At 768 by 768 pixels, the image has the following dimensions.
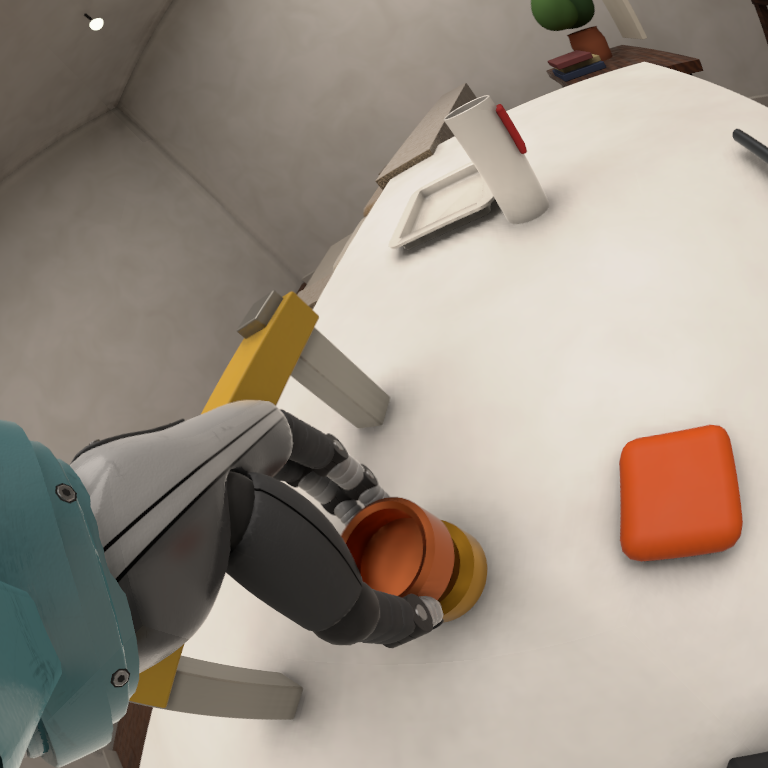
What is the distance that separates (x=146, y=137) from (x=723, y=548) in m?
4.53

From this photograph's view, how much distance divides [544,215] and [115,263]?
130.86 inches

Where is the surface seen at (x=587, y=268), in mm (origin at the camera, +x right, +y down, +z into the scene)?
(169, -96, 252)

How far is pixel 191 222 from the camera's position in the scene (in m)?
2.99

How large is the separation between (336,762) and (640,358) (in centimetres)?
31.9

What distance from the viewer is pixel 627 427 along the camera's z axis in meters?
0.17

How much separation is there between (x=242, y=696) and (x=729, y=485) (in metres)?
0.28

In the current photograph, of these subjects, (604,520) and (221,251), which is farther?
(221,251)

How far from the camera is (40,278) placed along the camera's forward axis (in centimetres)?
180.6

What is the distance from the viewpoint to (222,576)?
64mm

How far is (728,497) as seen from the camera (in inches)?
3.75

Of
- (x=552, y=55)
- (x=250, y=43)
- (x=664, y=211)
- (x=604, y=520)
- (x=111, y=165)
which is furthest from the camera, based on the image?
(x=111, y=165)

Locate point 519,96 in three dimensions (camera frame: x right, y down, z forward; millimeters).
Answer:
(972, -2063, 1849)

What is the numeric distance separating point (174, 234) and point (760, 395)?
3802 mm

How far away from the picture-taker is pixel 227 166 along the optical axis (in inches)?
112.72

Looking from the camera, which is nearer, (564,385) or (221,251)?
(564,385)

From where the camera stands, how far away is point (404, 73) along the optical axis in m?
1.92

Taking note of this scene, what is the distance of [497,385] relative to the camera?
0.814 ft

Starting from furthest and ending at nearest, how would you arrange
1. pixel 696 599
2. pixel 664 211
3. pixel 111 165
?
pixel 111 165, pixel 664 211, pixel 696 599

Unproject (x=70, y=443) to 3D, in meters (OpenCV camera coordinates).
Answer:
(-2.329, 0.442, 1.908)

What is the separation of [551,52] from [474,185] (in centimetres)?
239.7

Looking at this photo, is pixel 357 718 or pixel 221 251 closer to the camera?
pixel 357 718

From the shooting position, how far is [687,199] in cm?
21.0
